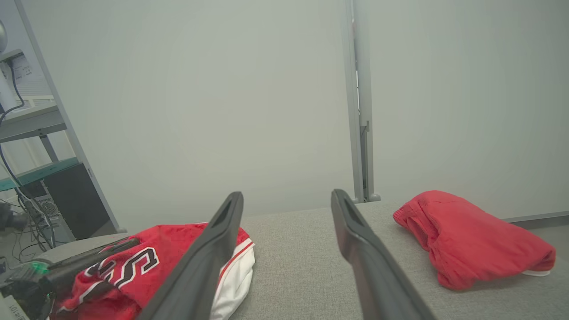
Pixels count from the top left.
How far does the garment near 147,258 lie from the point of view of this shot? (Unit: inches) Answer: Looks like 9 in.
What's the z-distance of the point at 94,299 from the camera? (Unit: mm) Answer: About 191 mm from the camera.
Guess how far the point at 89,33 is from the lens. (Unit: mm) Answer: Roughly 634 mm from the viewpoint.
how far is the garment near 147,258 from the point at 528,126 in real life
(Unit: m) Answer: It's about 0.99 m.
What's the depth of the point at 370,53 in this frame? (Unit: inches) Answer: It's about 24 in away.
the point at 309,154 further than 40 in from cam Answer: No.
